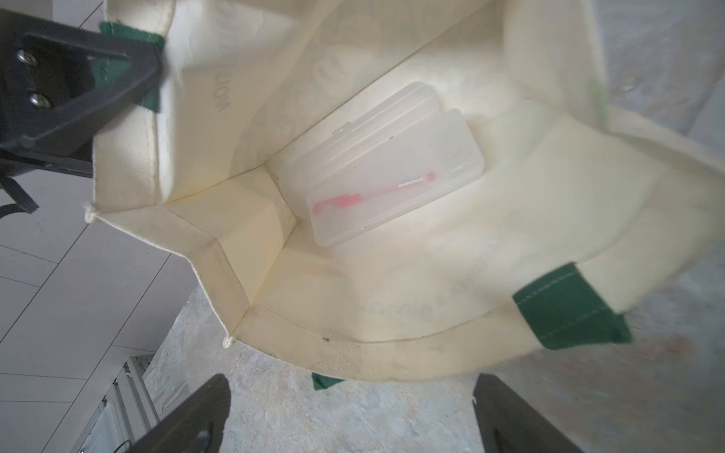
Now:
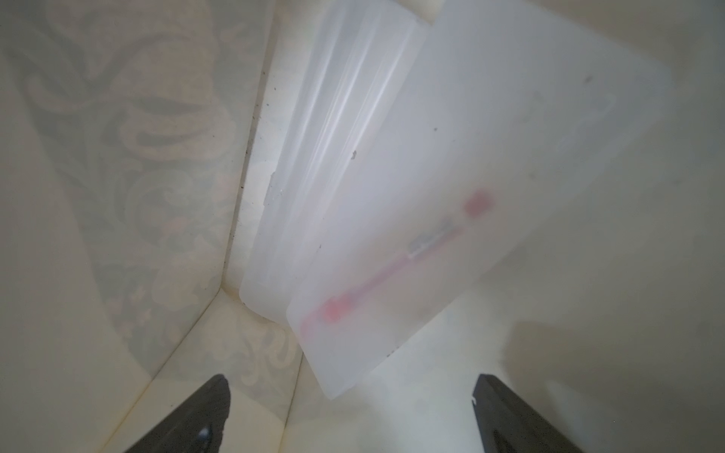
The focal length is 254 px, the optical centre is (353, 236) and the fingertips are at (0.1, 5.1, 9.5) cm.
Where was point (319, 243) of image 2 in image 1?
[354, 166]
